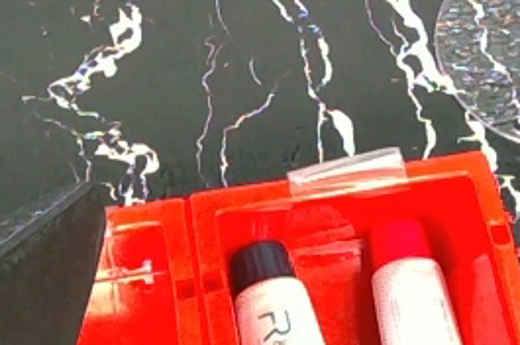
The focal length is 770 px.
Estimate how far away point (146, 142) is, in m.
0.378
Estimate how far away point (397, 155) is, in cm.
29.7
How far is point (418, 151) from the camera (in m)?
0.390
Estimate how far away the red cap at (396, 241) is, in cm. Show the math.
Physical size ≈ 2.4 cm
Endpoints: (372, 248), (423, 235)
Size in pixels = √((423 − 372)² + (248 − 235)²) = 53 px
Distance = focal length × physical size / size in pixels = 770 × 2.4 / 53 = 34.9 cm
